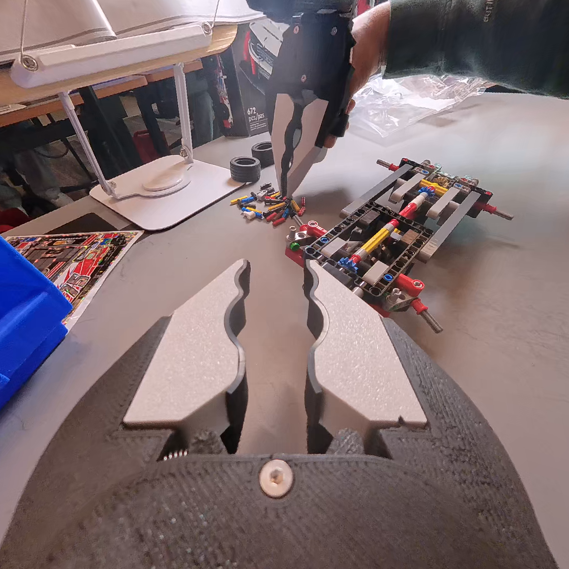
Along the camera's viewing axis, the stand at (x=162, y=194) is 39.4 centimeters out.
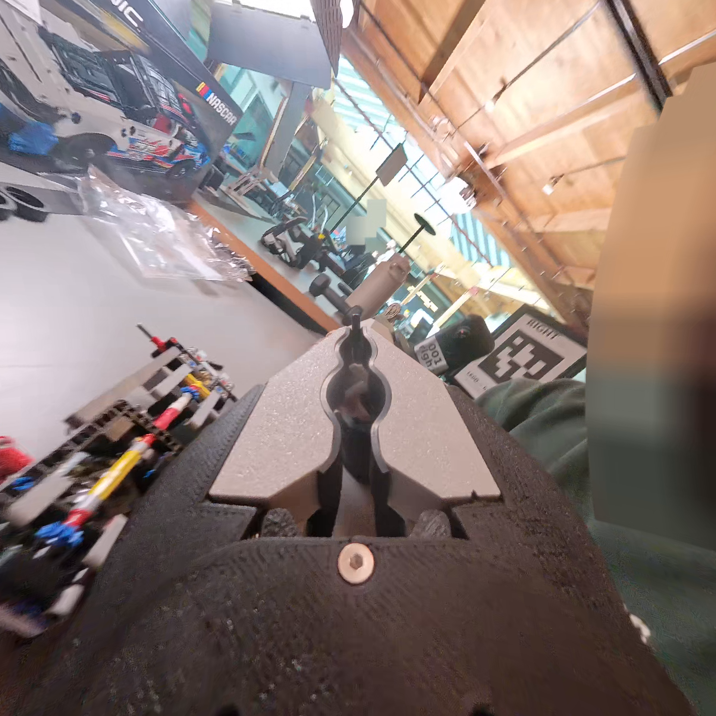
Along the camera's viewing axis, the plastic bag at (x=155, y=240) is 45.8 centimeters out.
